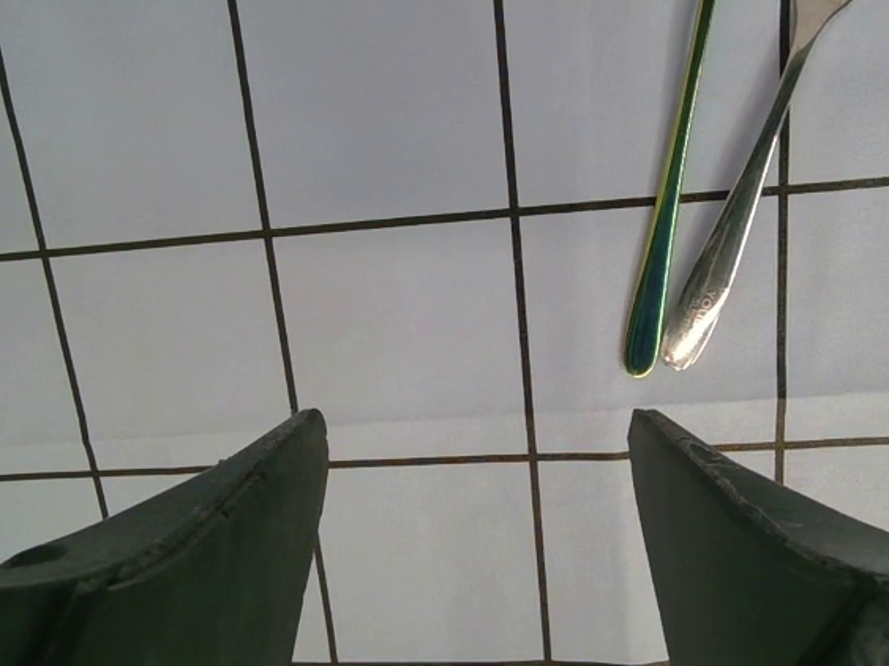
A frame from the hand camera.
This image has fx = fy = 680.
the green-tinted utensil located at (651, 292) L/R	right
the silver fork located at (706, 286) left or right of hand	right
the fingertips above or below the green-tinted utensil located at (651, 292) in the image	below
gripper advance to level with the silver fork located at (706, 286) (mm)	69
